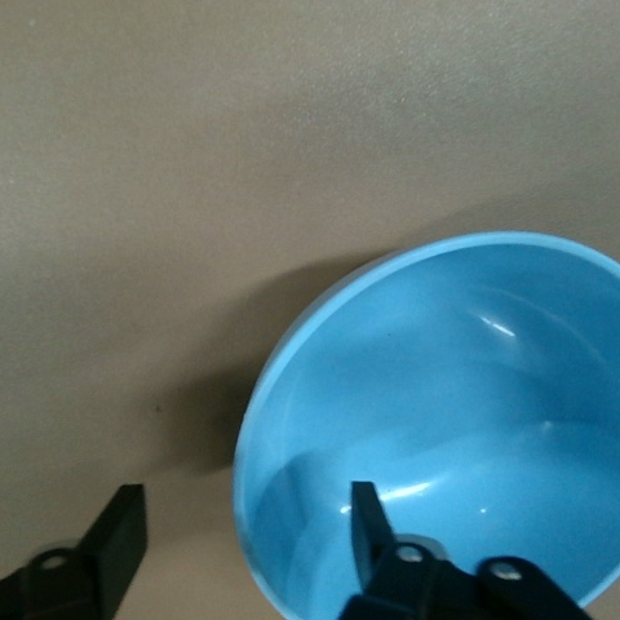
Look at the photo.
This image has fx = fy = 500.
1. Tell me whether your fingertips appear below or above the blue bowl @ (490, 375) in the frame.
In the frame, the fingertips are below the blue bowl @ (490, 375).
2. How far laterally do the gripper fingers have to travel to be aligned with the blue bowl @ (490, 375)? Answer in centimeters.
The horizontal offset in the image from the tool tip to the blue bowl is 8.6 centimetres to the right.
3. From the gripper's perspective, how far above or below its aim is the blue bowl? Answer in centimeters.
According to the wrist camera, the blue bowl sits relative to the claw's center line at 3.9 centimetres up.
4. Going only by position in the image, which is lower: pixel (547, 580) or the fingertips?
Pixel (547, 580) is lower in the image.
